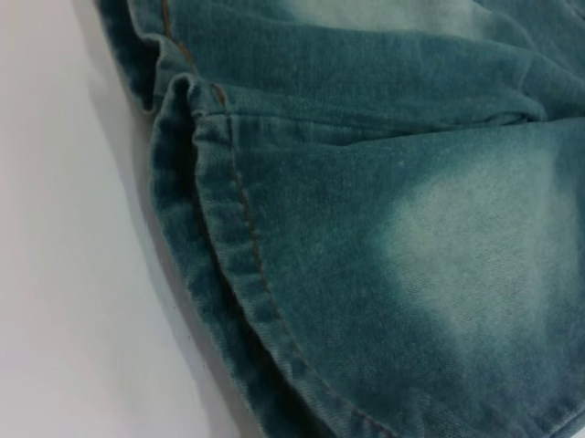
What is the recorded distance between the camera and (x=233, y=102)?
203mm

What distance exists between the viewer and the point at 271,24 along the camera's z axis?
234 mm

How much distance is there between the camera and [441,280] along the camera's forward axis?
0.26 meters

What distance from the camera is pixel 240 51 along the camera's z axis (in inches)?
8.85

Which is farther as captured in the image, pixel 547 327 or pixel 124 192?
pixel 547 327

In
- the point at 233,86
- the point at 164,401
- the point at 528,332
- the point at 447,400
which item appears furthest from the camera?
the point at 528,332

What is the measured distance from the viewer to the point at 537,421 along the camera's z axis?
0.27 meters

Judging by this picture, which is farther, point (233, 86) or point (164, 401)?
point (233, 86)

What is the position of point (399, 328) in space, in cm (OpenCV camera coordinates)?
(4.8, 4.5, 23.7)

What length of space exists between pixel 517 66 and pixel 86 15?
254mm

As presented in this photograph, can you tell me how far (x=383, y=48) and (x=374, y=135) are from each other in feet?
0.15

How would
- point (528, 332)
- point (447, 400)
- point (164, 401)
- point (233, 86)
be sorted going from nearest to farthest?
point (164, 401)
point (233, 86)
point (447, 400)
point (528, 332)

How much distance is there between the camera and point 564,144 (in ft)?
1.15

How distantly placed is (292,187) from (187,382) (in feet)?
0.27

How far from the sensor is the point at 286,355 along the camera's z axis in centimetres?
20.1

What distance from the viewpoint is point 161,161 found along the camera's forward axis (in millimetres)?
195

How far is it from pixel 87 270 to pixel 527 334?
224 millimetres

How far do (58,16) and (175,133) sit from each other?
0.06m

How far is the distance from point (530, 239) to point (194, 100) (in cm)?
21.5

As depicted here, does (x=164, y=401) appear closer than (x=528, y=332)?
Yes

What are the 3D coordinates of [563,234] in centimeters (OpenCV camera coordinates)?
(16.7, 0.7, 33.8)

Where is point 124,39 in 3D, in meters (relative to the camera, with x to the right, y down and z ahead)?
(-0.059, -0.067, 0.205)

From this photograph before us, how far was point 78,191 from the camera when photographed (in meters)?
0.18
